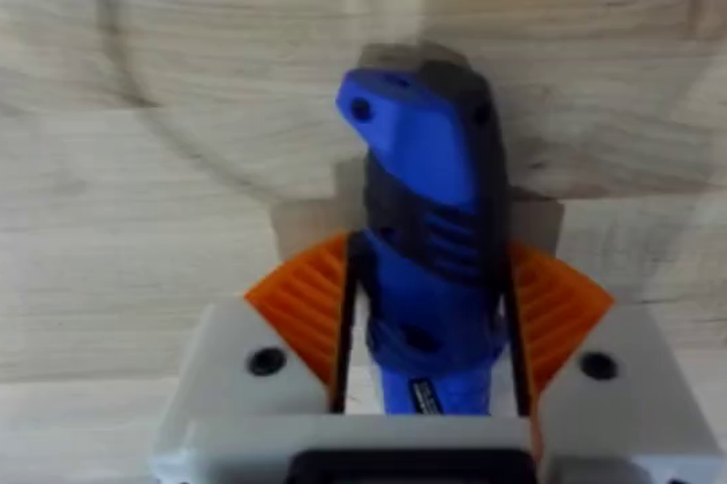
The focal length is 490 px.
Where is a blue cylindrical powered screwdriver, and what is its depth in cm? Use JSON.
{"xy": [432, 269], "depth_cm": 17.3}
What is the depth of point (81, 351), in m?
0.230
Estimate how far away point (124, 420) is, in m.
0.262
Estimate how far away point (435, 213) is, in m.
0.166
